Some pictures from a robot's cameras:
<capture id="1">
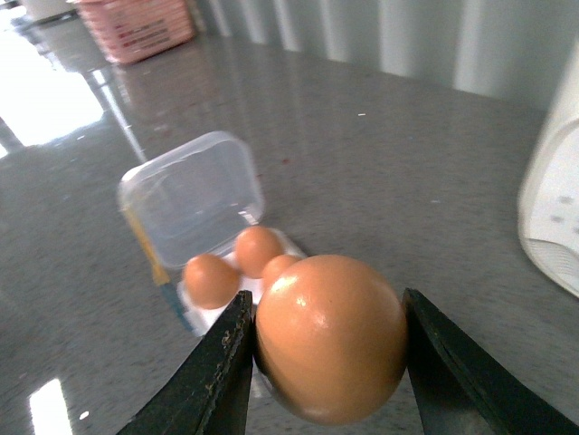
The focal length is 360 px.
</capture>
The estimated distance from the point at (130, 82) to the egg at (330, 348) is 98.0 cm.
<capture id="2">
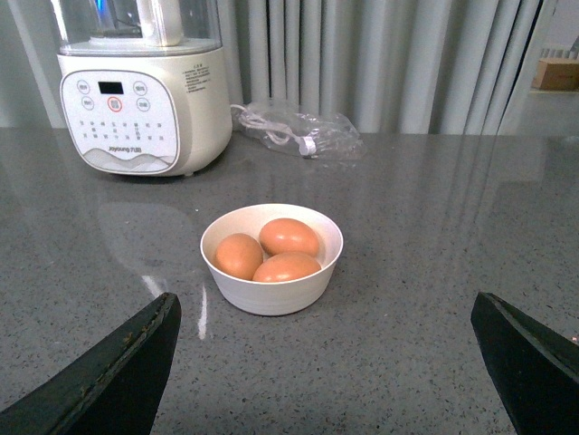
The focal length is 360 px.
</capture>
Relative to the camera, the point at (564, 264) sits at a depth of 34.5 cm.
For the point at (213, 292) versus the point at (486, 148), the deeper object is the point at (486, 148).
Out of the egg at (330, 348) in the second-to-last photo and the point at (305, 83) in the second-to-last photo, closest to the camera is the egg at (330, 348) in the second-to-last photo.
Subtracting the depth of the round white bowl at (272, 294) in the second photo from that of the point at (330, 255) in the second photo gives 5.2 cm.
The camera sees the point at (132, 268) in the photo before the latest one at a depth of 38.0 cm.
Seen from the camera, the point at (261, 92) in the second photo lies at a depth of 68.5 cm.
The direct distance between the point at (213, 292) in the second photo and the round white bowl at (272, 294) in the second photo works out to 7.6 cm.
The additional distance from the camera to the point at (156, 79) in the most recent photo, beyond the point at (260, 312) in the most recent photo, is 13.6 cm.
